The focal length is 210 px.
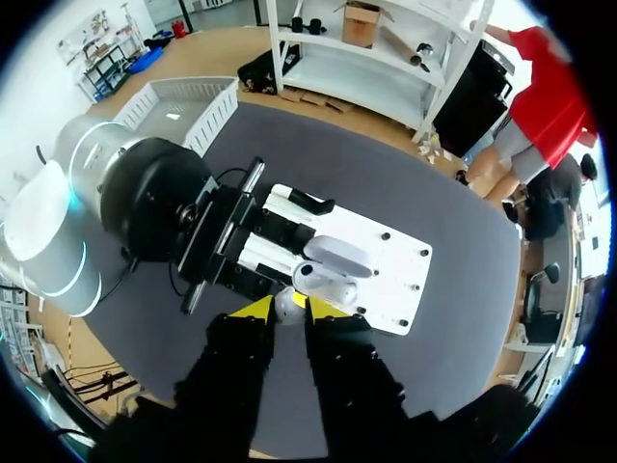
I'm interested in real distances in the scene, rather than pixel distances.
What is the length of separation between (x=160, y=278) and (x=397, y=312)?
40.1 cm

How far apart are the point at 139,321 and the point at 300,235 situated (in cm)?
36.7

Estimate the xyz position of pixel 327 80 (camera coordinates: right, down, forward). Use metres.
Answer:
(0.234, -1.095, 1.253)

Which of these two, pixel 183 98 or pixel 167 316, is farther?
pixel 183 98

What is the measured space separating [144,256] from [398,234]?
1.090 feet

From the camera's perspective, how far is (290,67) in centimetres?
131.2

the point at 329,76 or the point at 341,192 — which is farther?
the point at 329,76

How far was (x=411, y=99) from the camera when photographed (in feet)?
3.94

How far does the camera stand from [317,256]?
13.1 centimetres

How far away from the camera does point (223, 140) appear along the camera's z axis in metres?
0.37

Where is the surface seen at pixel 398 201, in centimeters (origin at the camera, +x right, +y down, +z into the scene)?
(18.1, -4.2, 32.9)

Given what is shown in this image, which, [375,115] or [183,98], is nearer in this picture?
[183,98]

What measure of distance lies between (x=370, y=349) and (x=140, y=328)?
408 millimetres

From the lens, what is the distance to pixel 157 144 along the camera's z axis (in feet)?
0.27

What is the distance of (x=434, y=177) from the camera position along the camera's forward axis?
0.34 meters

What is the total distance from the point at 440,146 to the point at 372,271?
1665 mm

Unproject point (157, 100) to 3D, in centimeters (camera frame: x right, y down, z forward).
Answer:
(-41.8, -37.4, 42.1)

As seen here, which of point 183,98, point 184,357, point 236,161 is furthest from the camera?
point 183,98

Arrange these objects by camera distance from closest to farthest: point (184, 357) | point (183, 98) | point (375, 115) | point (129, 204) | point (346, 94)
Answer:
1. point (129, 204)
2. point (184, 357)
3. point (183, 98)
4. point (346, 94)
5. point (375, 115)

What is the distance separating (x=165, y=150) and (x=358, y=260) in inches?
4.91

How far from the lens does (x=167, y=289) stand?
0.29m

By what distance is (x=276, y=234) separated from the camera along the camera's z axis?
0.15 meters

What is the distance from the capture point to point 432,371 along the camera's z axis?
237 millimetres
